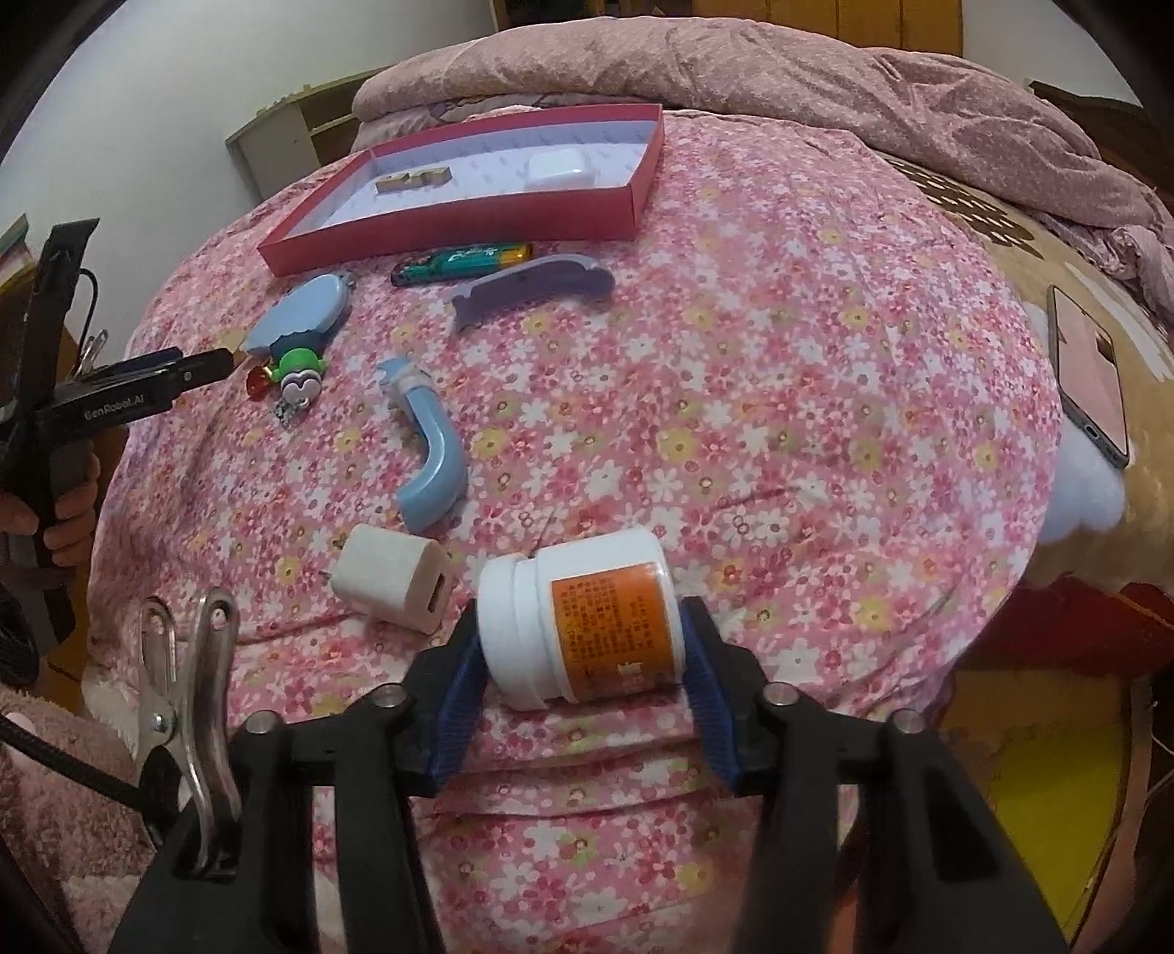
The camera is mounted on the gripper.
[request] How far should the jaws open to grab the white jar?
a) 4.3 centimetres
b) 2.0 centimetres
[reply] a) 4.3 centimetres
[request] When you look at this photo, can you tell me which of the two, the red box at (x=605, y=213) or the white plug at (x=397, y=577), is positioned farther away from the camera that took it?
a) the white plug
b) the red box
[reply] b) the red box
